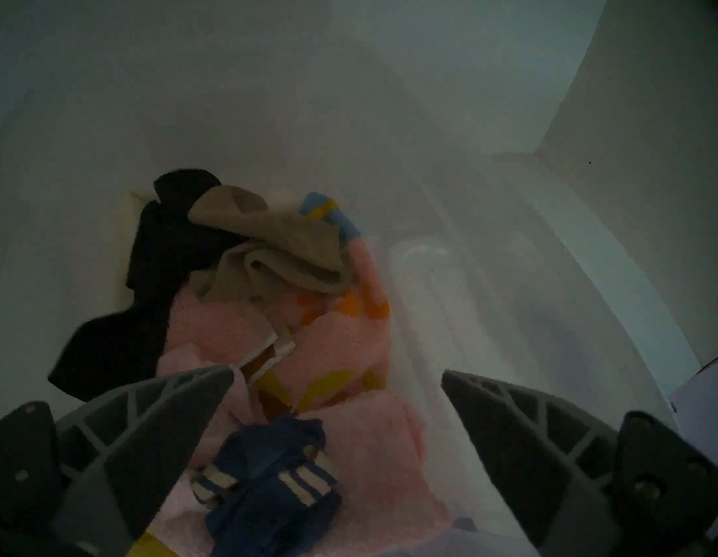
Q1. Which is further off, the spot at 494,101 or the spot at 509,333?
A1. the spot at 494,101

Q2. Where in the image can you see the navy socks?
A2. 273,495

